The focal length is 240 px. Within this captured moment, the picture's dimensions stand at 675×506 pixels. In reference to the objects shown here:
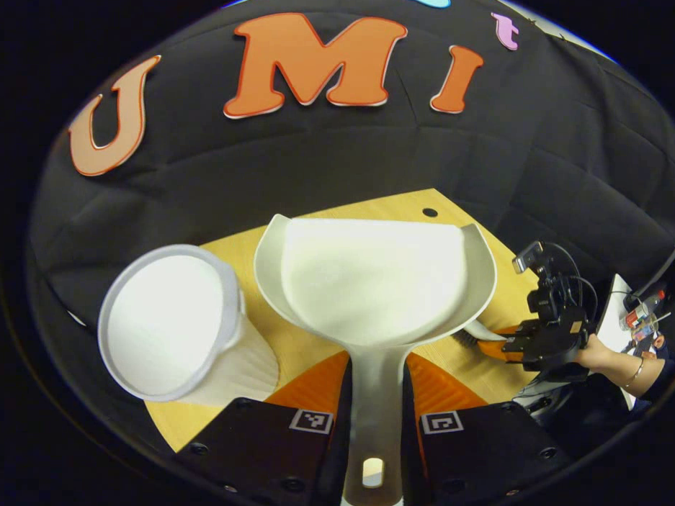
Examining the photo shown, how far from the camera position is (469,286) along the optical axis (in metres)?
0.15

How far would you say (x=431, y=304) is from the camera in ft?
0.51

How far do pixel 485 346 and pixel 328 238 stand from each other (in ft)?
1.08

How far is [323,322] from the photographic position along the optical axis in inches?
6.16

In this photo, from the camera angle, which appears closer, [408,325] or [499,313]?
[408,325]

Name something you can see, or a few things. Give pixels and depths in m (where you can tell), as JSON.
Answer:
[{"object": "white dustpan", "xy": [373, 280], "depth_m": 0.170}, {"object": "wooden table", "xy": [431, 204]}, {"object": "white ribbed garbage bin", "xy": [163, 322]}, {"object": "white sheet", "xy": [611, 315]}]

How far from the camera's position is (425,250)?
17.6cm

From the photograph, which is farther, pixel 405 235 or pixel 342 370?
pixel 405 235

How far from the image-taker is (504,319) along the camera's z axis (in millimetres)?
384

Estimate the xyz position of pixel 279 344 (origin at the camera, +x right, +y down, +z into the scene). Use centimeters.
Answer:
(-11.5, 19.1, 39.3)

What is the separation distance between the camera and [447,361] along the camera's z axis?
0.34m

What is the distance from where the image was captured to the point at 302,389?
0.09 meters

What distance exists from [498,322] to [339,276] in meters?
0.42

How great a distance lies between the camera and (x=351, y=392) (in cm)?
9.0

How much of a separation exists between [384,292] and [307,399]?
104 mm

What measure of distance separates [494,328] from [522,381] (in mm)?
153

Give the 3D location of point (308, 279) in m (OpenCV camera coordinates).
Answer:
(-0.023, 0.023, 0.177)

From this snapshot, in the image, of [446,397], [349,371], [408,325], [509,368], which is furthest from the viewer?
[509,368]
